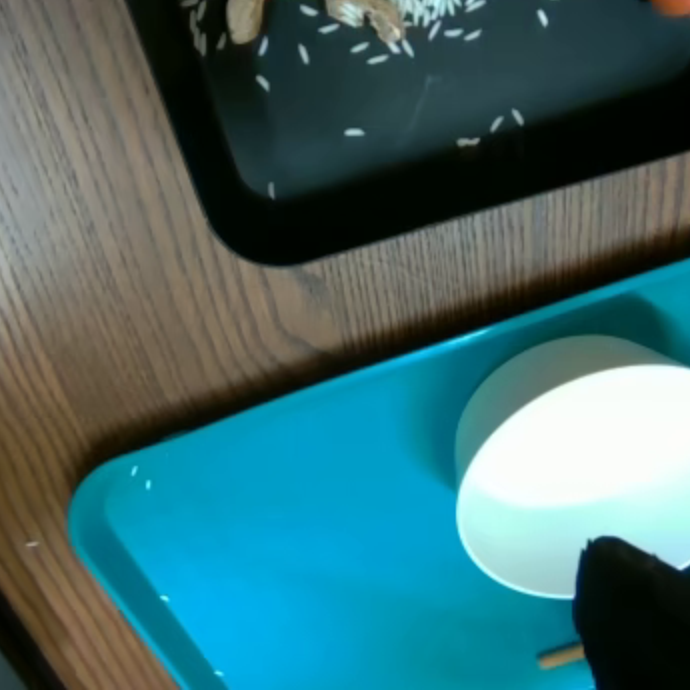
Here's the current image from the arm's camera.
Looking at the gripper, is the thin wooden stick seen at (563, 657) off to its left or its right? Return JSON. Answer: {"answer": "right"}
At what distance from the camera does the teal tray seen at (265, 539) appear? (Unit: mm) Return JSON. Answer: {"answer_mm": 329}
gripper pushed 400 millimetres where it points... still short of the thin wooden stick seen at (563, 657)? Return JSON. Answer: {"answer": false}
